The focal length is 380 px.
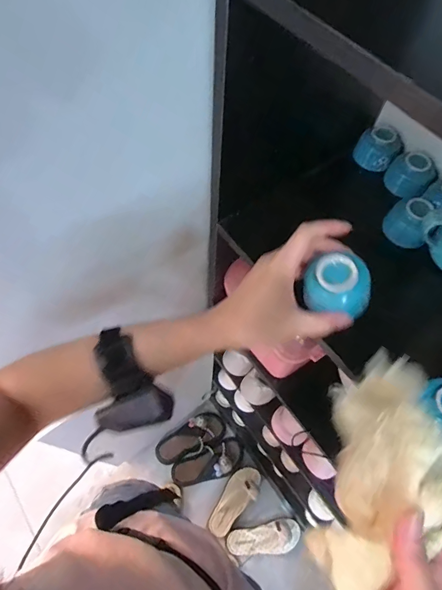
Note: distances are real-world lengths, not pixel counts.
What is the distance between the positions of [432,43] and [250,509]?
139.1 centimetres

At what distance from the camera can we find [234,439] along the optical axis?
1.445 meters

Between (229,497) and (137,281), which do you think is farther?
(229,497)

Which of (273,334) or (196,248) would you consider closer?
(273,334)

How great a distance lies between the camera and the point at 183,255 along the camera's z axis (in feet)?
1.948

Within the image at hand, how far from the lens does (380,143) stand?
0.571 m

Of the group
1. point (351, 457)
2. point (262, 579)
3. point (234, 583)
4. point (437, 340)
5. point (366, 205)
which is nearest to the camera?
point (351, 457)

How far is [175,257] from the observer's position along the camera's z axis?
586 mm

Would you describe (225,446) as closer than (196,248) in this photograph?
No

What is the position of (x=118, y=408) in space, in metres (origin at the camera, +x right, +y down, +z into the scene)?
(-0.094, 0.104, 0.351)

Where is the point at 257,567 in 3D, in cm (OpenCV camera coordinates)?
(12.3, 90.9, 127.2)

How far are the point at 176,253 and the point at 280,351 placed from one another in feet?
0.763

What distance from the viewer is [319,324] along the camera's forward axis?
35.6 cm

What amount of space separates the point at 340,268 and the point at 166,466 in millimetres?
1295

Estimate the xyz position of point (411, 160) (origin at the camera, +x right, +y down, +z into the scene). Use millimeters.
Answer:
(274, -193, 548)

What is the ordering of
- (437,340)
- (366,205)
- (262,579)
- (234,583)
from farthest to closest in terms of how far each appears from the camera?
(262,579)
(366,205)
(437,340)
(234,583)

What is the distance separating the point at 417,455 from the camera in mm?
268

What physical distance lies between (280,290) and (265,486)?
1230 mm

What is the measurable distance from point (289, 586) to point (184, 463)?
1.697 feet

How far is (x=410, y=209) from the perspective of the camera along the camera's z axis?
502 millimetres

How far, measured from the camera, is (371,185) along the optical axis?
593 millimetres

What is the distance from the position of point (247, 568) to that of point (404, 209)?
129.5cm

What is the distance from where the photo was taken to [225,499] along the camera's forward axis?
1.338 meters
